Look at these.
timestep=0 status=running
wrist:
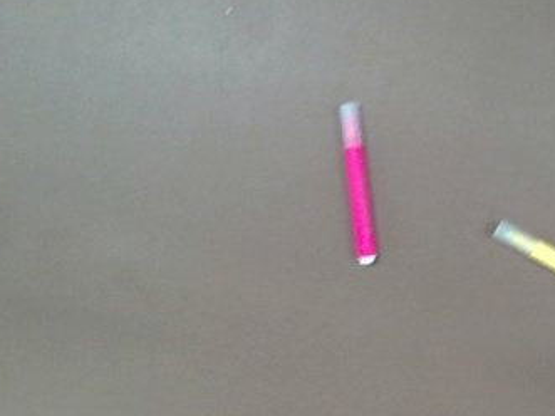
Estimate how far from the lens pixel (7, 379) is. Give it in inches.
about 25.3 in
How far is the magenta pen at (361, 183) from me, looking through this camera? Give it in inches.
about 21.6 in
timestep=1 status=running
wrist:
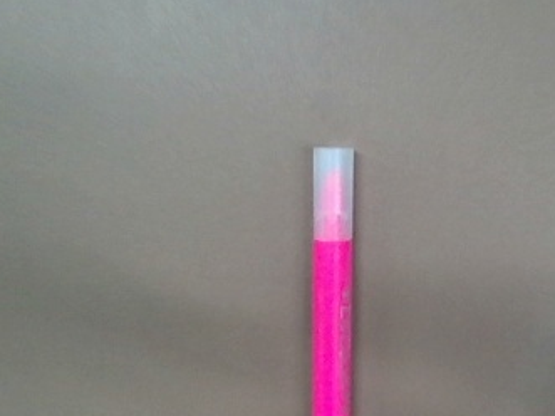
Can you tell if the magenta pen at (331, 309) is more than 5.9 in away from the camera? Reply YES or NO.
YES
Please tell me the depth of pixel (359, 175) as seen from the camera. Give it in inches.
about 10.1 in
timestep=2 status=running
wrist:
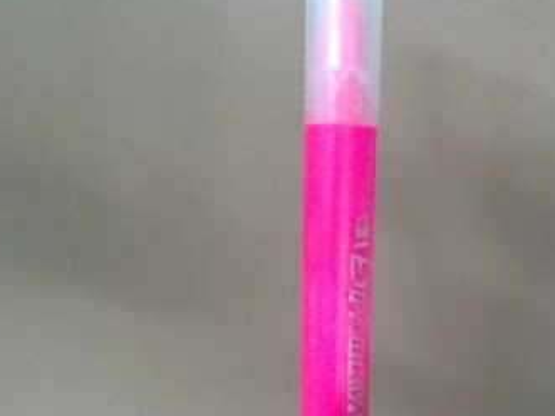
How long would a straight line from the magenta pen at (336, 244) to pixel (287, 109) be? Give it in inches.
about 5.5 in
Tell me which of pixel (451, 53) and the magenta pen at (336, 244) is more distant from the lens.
pixel (451, 53)
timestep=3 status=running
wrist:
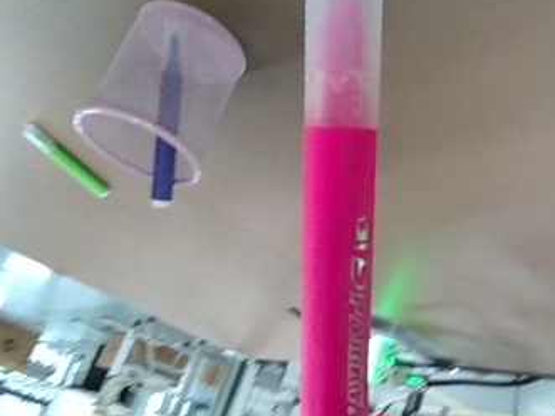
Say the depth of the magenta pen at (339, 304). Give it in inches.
about 5.2 in
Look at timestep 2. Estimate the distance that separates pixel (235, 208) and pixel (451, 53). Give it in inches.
about 4.2 in
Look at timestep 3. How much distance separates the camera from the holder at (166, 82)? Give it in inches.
about 18.2 in
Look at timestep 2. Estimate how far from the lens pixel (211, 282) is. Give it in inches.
about 11.3 in
